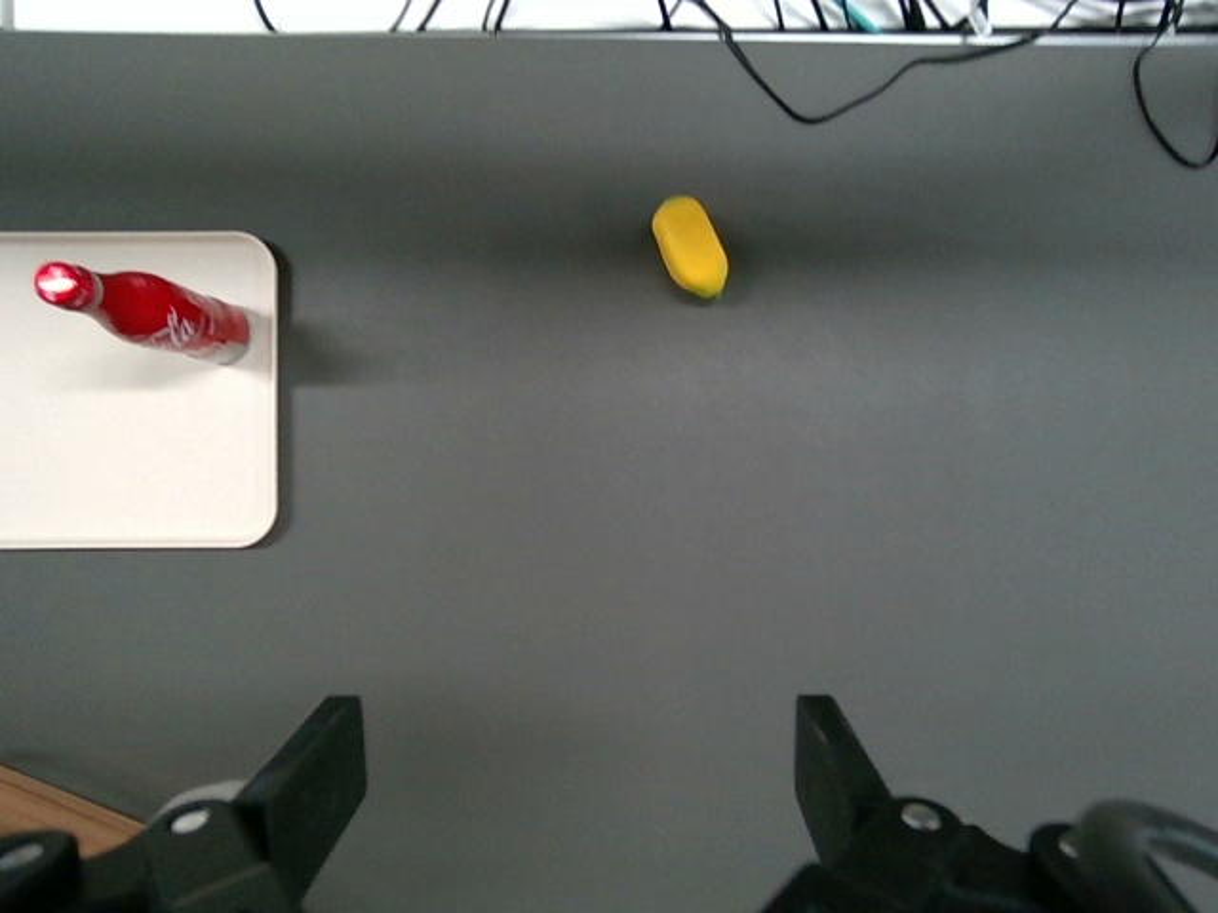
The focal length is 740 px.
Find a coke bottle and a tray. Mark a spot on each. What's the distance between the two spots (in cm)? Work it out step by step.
Coke bottle: pixel (145, 310), depth ≈ 49.8 cm
Tray: pixel (115, 457), depth ≈ 62.1 cm
Difference in the image plane ≈ 14.6 cm
Depth difference = 62.1 - 49.8 = 12.3 cm
Distance = √(difference in the image plane² + depth difference²) = √(14.6² + 12.3²) = 19.1 cm
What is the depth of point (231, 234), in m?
0.622
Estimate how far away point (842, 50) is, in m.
0.636
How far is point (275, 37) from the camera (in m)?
0.628
